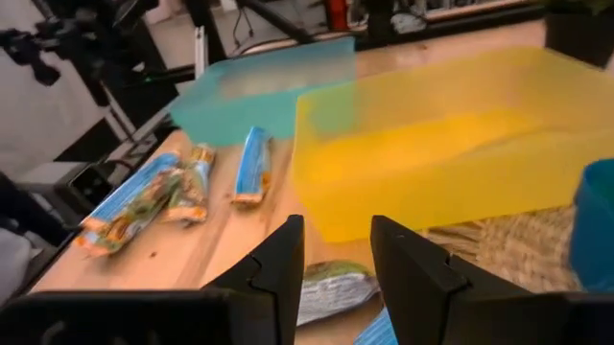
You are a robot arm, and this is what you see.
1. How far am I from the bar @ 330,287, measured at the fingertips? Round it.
11 centimetres
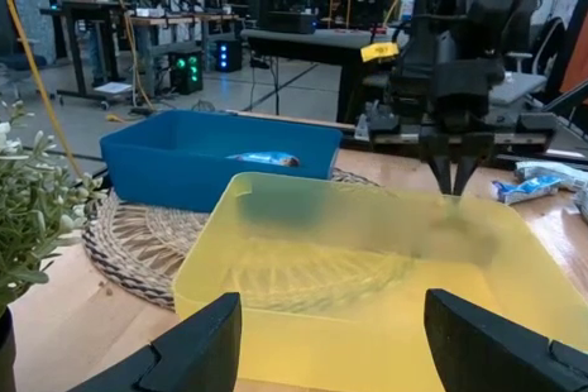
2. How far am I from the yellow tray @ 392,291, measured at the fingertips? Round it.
27 centimetres
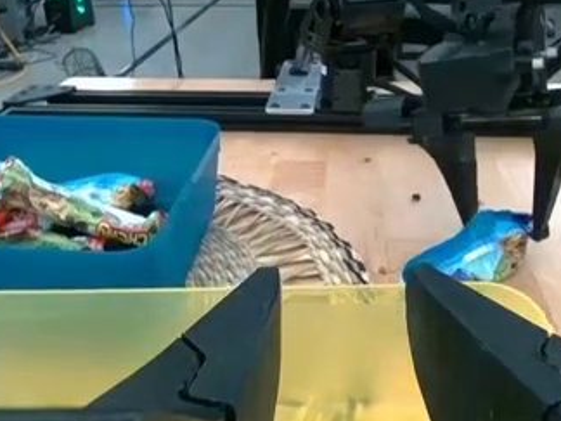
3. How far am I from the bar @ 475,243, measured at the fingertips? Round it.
25 centimetres
